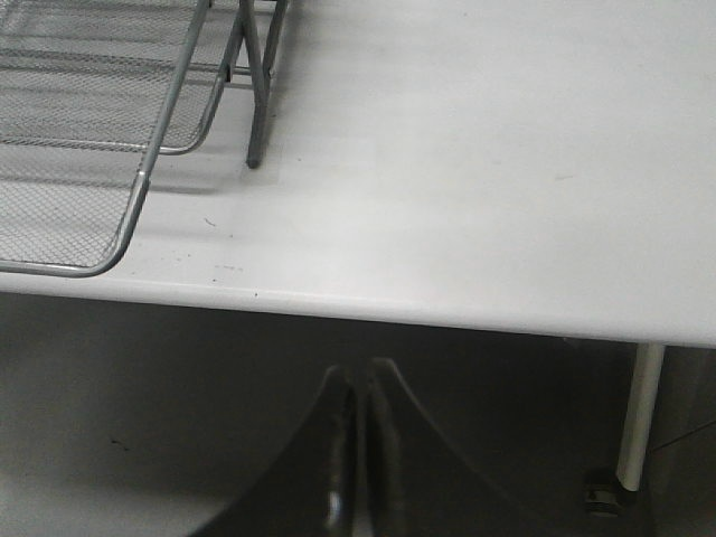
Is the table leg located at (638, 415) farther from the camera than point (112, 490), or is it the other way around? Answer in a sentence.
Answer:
Looking at the table leg located at (638, 415) and point (112, 490), the one further back is point (112, 490).
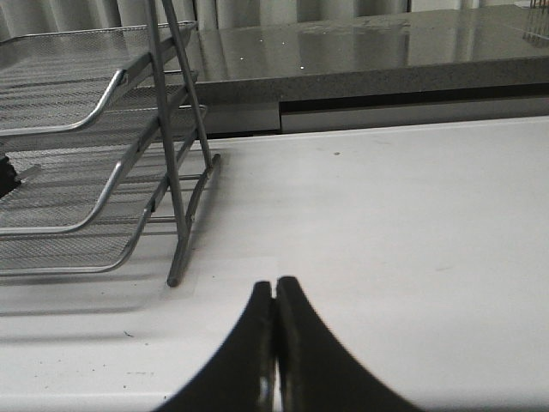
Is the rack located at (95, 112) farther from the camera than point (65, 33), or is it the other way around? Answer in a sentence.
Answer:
Looking at the rack located at (95, 112) and point (65, 33), the one further back is point (65, 33).
